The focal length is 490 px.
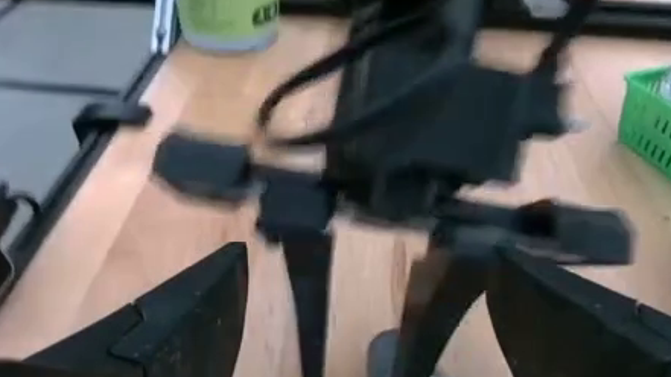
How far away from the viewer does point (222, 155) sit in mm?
175

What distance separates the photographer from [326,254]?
0.588 feet

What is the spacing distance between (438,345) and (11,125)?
76.19 inches

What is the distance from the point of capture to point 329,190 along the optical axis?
18.5cm

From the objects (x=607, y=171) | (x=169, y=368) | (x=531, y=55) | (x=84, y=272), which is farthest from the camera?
(x=531, y=55)

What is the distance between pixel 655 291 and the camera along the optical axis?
30.5 cm

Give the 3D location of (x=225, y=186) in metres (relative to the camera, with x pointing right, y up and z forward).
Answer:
(-0.039, 0.001, 0.172)

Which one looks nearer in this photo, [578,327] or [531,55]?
[578,327]

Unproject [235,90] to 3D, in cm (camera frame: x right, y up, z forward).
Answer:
(-9.2, 9.0, 44.4)

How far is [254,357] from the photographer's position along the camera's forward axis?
0.256m

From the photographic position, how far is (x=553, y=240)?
0.181 m

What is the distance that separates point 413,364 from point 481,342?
10.2 cm

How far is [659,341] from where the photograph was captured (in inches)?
2.49

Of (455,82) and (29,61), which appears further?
(29,61)

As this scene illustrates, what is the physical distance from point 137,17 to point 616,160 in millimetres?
513

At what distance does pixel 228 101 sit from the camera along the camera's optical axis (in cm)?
43.1

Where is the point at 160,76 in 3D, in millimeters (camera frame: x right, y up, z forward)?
(-165, 105, 455)

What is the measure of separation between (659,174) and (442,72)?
33.8cm

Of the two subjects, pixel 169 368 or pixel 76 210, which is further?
pixel 76 210

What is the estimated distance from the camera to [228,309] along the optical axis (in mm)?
89

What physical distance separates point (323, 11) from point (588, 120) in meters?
0.304

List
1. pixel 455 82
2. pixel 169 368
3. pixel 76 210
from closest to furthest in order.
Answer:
pixel 169 368 < pixel 455 82 < pixel 76 210

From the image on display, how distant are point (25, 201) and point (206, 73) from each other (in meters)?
0.211
